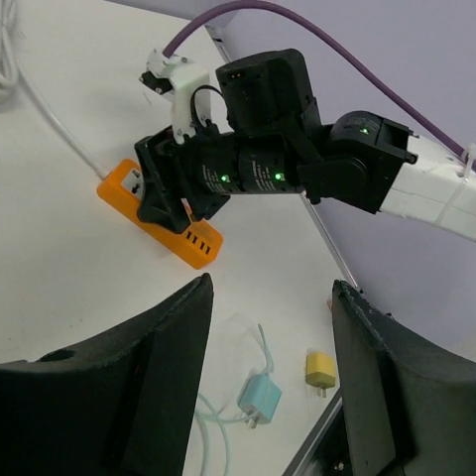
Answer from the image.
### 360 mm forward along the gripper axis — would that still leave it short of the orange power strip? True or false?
False.

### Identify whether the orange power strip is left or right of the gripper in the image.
left

